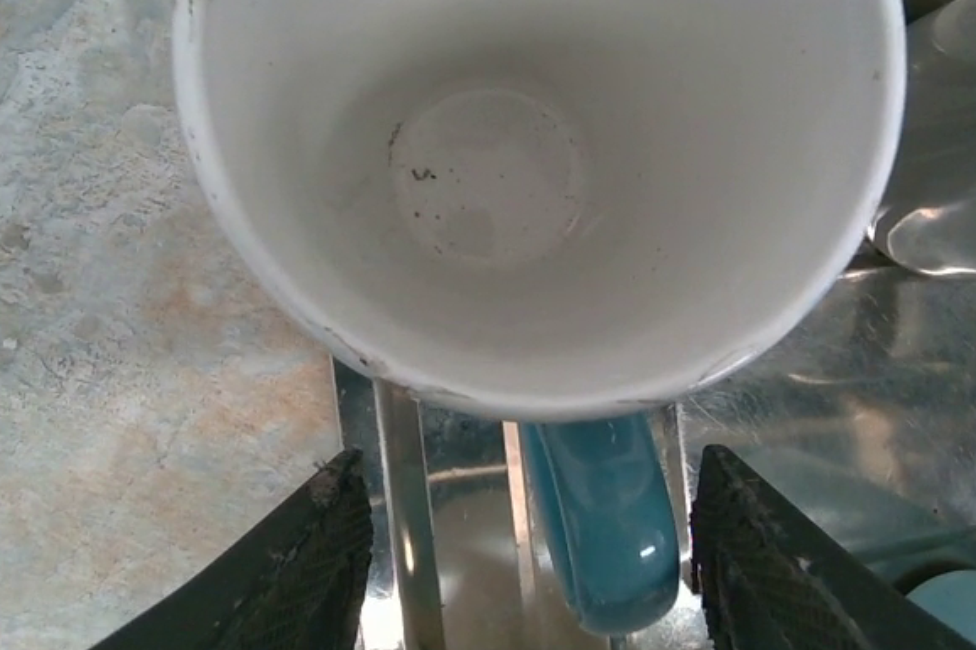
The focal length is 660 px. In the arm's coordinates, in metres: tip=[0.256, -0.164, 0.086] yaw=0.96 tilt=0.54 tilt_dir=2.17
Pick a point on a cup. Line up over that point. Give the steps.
Cup: pixel (542, 117)
Where the gripper would land: (469, 389)
Error right in the image ≈ 0.016 m
Error up in the image ≈ 0.069 m
Image right, in the arm's axes = (cos(yaw), sin(yaw)) = (cos(0.96), sin(0.96)) = (0.574, 0.819)
Image up, in the arm's axes = (-sin(yaw), cos(yaw)) = (-0.819, 0.574)
Move = error right · image right + error up · image up = 0.016 · (0.574, 0.819) + 0.069 · (-0.819, 0.574) = (-0.047, 0.053) m
New position = tip + move = (0.256, -0.164) + (-0.047, 0.053) = (0.209, -0.111) m
Distance to move = √((-0.047)² + 0.053²) = 0.071 m
Lined up to begin with (within 0.02 m)? 0.071 ≥ 0.02, so no
